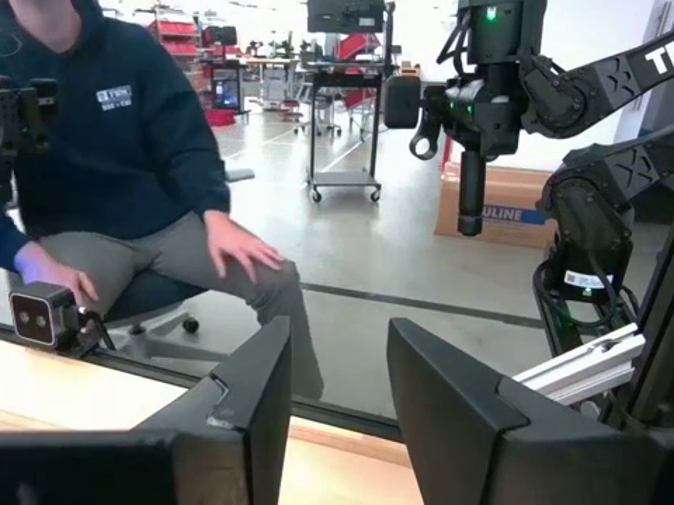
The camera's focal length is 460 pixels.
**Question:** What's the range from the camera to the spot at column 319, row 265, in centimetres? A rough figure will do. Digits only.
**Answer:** 207

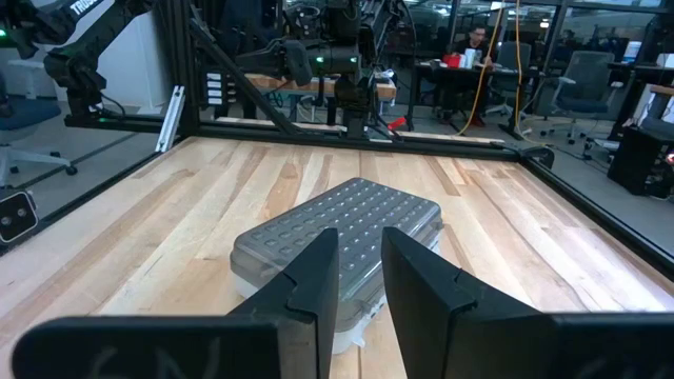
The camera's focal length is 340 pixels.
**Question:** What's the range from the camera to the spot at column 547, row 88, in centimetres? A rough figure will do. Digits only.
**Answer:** 328

